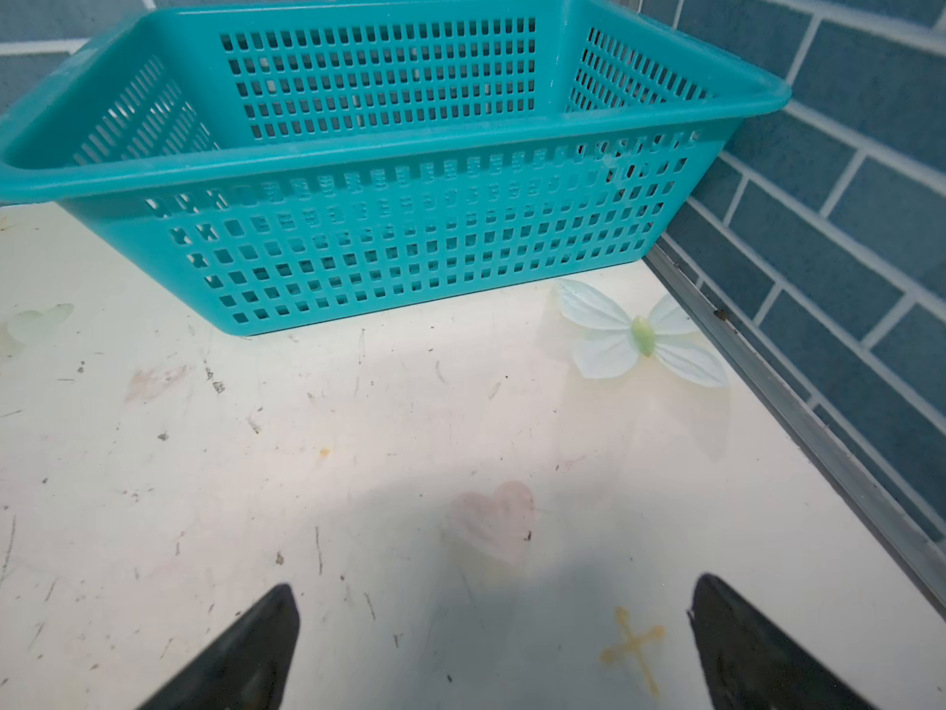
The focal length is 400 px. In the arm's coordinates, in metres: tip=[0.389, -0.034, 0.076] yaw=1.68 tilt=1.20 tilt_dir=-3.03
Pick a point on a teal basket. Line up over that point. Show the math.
Teal basket: pixel (404, 246)
Spot straight below the gripper: (484, 653)
Error right in the picture ~ -0.042 m
Error up in the picture ~ 0.159 m
Picture right, in the arm's axes = (cos(yaw), sin(yaw)) = (cos(1.68), sin(1.68)) = (-0.109, 0.994)
Picture up, in the arm's axes = (-sin(yaw), cos(yaw)) = (-0.994, -0.109)
Move = error right * picture right + error up * picture up = -0.042 * (-0.109, 0.994) + 0.159 * (-0.994, -0.109) = (-0.153, -0.059) m
Goal = tip + move = (0.389, -0.034) + (-0.153, -0.059) = (0.236, -0.093) m
Distance to move = sqrt((-0.153)**2 + (-0.059)**2) = 0.164 m
Lined up to begin with (within 0.02 m)? 0.164 >= 0.02, so no
